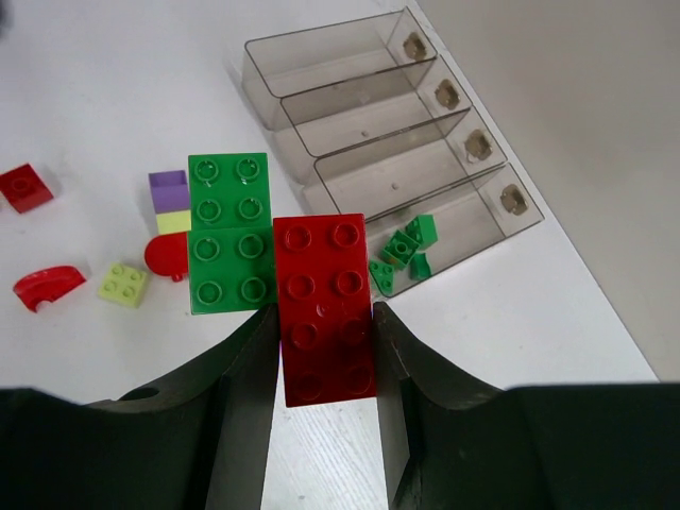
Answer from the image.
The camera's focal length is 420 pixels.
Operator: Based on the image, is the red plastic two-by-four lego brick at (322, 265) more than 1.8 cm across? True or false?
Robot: true
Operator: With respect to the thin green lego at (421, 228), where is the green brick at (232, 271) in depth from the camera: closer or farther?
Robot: closer
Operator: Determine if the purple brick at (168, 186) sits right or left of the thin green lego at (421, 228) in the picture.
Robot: left
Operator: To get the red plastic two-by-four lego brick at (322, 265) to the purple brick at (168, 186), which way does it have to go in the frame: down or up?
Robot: up
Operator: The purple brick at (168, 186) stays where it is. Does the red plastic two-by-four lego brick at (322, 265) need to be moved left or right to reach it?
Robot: left
